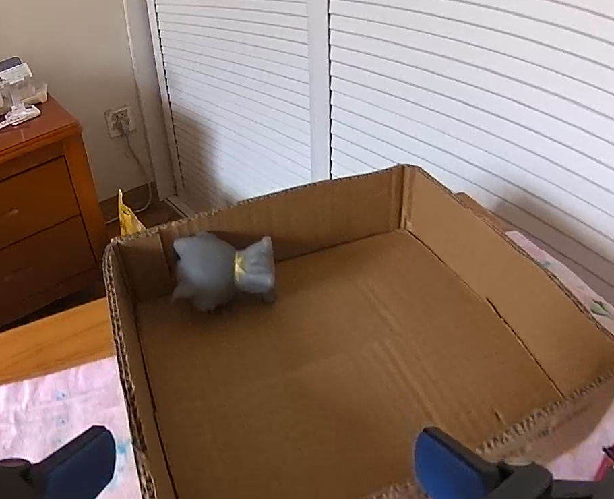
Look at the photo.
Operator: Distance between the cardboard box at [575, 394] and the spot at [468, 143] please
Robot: ~44.2 cm
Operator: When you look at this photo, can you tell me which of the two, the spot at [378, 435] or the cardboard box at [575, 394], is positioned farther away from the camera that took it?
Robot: The spot at [378, 435]
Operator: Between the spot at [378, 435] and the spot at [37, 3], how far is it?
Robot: ~133.4 cm
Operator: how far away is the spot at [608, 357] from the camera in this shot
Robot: ~23.9 cm
